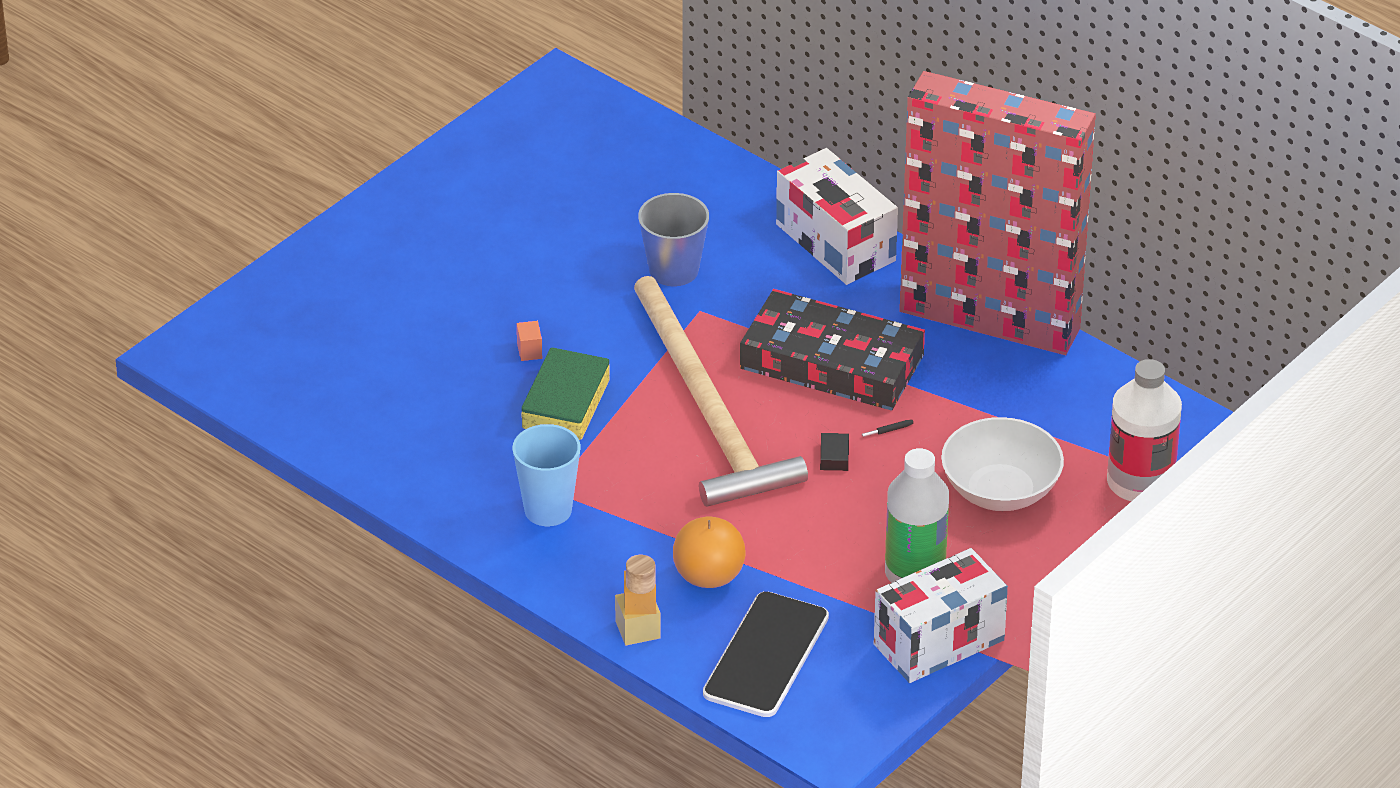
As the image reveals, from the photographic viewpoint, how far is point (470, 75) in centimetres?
665.5

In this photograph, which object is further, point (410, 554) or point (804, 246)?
point (804, 246)

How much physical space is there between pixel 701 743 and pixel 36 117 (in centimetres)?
146.7

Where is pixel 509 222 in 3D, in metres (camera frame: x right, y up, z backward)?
(-0.208, 0.187, -5.348)

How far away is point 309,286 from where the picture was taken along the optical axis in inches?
207.44

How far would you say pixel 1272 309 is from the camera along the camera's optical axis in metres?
5.361

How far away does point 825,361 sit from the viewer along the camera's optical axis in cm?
512.2

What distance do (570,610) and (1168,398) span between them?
0.642m

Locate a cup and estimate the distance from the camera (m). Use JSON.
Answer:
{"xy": [673, 237], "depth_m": 5.211}

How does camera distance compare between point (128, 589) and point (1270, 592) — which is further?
point (128, 589)

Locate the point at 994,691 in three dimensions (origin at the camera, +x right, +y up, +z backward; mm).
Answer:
(348, -352, -5789)

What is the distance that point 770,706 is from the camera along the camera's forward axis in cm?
479.2

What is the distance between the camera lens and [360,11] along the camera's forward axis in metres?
6.759

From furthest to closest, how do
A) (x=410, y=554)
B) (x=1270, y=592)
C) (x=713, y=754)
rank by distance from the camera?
(x=713, y=754), (x=410, y=554), (x=1270, y=592)

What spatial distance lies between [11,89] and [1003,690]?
5.644 ft

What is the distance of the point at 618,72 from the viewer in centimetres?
666.0

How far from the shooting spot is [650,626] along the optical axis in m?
4.858

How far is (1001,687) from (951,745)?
114 mm
